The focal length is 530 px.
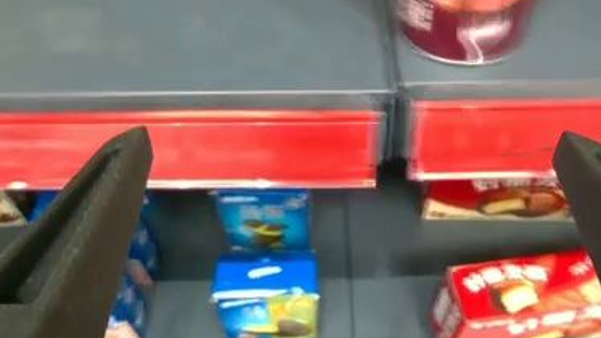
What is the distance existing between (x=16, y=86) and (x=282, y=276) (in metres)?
0.292

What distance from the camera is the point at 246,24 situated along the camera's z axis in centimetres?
27.8

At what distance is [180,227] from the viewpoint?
645 millimetres

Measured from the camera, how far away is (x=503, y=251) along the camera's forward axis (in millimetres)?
615

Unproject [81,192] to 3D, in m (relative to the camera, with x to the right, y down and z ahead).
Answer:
(-0.041, 0.004, 0.100)

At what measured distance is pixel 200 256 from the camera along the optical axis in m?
0.622

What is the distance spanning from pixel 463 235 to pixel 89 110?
1.607 feet

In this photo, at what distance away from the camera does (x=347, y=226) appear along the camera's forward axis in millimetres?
645

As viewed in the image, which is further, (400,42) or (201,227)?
(201,227)

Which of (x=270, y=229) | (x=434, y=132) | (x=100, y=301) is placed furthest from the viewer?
(x=270, y=229)

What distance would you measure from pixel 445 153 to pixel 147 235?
1.426ft

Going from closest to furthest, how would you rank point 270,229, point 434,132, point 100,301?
point 100,301, point 434,132, point 270,229

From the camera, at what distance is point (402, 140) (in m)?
0.252

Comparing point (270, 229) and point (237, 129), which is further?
point (270, 229)

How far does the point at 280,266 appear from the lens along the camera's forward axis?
490 mm

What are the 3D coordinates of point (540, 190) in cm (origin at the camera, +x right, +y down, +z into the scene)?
(28.0, 2.5, 60.3)

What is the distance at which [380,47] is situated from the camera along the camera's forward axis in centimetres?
26.1

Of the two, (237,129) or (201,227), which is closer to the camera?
(237,129)

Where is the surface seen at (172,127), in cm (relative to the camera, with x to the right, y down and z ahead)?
(-6.0, -1.9, 24.8)

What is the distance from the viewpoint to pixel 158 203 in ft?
2.190

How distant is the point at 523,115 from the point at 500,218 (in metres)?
0.432

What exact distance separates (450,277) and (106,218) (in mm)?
455

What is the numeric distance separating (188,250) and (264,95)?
420 millimetres
